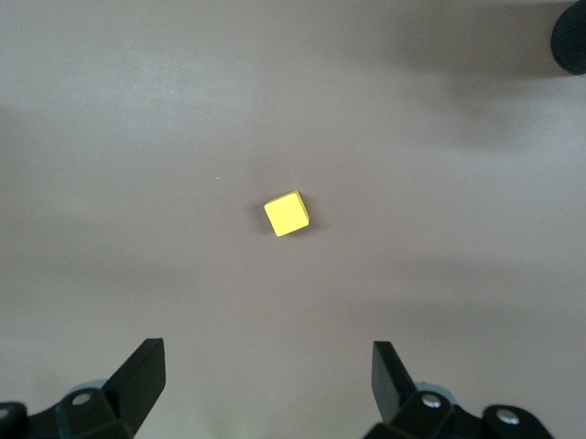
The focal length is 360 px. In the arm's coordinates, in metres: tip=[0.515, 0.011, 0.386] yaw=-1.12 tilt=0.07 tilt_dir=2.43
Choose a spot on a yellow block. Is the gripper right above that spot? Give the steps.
Yellow block: at (287, 213)
Going straight down, the gripper lands at: (300, 228)
Error right in the picture ≈ -0.020 m
Error up in the picture ≈ 0.022 m
Picture right, in the arm's axes = (cos(yaw), sin(yaw)) = (cos(-1.12), sin(-1.12)) = (0.436, -0.900)
Picture up, in the arm's axes = (-sin(yaw), cos(yaw)) = (0.900, 0.436)
Move = error right · picture right + error up · picture up = -0.020 · (0.436, -0.900) + 0.022 · (0.900, 0.436) = (0.011, 0.028) m
New position = tip + move = (0.515, 0.011) + (0.011, 0.028) = (0.526, 0.039) m
Distance to move = √(0.011² + 0.028²) = 0.030 m
Lined up (within 0.02 m)? 0.030 ≥ 0.02, so no
